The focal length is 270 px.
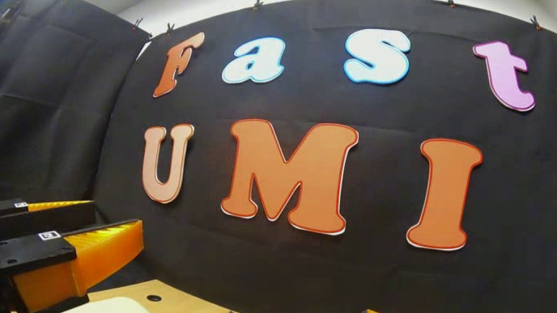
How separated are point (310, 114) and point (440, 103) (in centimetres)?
34.4

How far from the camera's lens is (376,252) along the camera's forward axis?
55.2 cm

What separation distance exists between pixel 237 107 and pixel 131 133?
56.6 cm

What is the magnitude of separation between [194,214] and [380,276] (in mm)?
585

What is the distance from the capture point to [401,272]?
52.0 cm

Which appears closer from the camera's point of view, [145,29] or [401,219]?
[401,219]

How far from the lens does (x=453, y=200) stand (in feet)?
1.642

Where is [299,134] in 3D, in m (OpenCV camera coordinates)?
(0.055, -0.066, 0.680)

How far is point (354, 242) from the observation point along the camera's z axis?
1.892ft

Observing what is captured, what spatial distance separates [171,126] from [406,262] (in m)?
0.904

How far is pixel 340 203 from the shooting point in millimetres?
602

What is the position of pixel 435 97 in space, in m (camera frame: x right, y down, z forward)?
(0.387, -0.189, 0.562)

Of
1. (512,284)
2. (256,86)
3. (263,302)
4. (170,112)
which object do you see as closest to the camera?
(512,284)

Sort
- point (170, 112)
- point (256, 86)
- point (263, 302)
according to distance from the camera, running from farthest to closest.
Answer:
point (170, 112), point (256, 86), point (263, 302)

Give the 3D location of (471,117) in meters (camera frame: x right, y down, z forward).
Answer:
(0.470, -0.136, 0.513)

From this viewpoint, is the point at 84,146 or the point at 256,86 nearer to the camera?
the point at 256,86

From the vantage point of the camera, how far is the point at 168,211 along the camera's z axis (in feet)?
2.707

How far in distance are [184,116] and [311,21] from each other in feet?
1.911

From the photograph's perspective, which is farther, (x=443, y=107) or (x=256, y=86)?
(x=256, y=86)

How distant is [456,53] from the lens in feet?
1.819

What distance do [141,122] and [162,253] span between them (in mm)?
620

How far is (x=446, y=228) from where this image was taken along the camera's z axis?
49.5 cm

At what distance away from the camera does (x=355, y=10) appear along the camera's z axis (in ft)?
2.393
